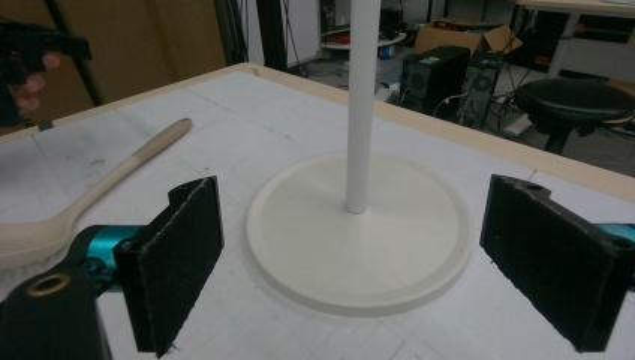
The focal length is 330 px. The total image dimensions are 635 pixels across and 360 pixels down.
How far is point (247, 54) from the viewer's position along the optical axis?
6.407 ft

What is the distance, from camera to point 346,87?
242.0 centimetres

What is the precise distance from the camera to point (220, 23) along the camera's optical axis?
2.067 metres

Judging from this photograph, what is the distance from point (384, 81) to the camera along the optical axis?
7.952 ft

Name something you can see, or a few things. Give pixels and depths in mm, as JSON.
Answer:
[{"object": "spoon", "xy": [113, 180], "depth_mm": 381}]

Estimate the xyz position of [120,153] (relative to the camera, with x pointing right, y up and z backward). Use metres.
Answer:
(-0.270, 0.035, -0.444)

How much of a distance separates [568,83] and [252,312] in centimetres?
129.1

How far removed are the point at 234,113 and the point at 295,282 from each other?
363 millimetres

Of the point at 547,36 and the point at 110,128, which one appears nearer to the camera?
the point at 110,128

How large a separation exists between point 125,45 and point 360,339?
6.662ft

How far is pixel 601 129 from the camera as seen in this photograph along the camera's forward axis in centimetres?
180.0

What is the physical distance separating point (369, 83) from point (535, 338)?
8.04 inches

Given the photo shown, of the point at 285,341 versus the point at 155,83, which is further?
the point at 155,83

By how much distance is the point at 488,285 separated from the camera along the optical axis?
24.5 cm

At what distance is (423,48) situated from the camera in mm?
2561

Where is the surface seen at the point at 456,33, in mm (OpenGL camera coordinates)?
(980, 1029, -2288)

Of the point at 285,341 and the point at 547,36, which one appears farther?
the point at 547,36

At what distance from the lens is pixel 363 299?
228mm
